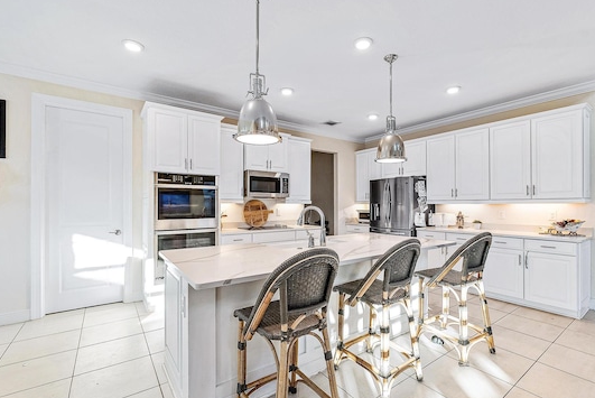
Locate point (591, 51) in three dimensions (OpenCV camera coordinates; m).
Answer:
(2.72, -1.36, 2.76)

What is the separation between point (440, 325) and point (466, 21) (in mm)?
2671

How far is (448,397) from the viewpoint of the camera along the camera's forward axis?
1.94m

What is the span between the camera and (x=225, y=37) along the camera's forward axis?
2.65m

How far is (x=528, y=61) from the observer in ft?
9.71

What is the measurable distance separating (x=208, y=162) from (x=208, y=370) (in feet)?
8.96

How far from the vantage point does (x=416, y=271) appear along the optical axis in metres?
2.71

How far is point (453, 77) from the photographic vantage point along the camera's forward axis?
11.1 feet

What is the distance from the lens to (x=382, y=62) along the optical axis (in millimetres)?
3014

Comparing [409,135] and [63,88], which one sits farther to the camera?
[409,135]

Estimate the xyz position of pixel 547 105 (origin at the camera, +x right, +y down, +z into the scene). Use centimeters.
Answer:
(323, -119, 385)

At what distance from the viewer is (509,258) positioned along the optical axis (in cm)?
373

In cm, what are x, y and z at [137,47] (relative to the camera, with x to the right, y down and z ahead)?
(-143, -135, 284)

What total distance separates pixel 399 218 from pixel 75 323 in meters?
4.50

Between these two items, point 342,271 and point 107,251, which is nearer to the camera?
point 342,271

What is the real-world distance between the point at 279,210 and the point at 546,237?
145 inches

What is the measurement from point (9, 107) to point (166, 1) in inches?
93.3

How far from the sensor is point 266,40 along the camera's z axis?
8.79ft

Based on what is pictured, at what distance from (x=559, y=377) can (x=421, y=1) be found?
286 cm

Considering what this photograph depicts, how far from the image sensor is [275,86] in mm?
3702

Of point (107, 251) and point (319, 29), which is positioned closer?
point (319, 29)

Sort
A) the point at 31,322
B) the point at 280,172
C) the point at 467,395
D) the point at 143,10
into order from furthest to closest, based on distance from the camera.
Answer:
1. the point at 280,172
2. the point at 31,322
3. the point at 143,10
4. the point at 467,395

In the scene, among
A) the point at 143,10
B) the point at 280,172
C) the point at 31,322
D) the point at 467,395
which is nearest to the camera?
the point at 467,395
